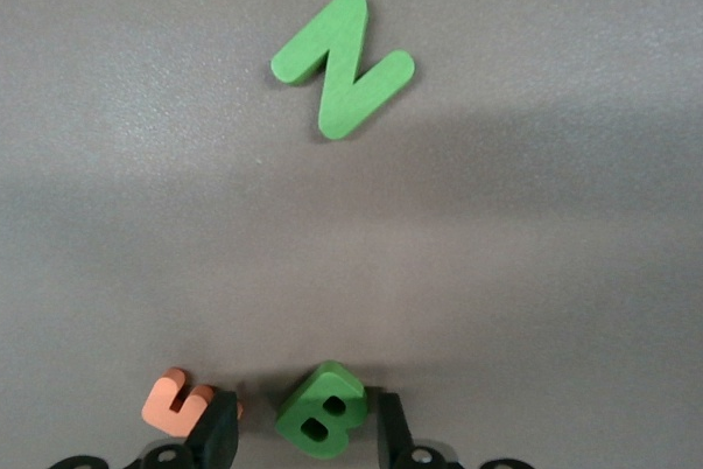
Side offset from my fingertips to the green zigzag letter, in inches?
right: 0.4 inches

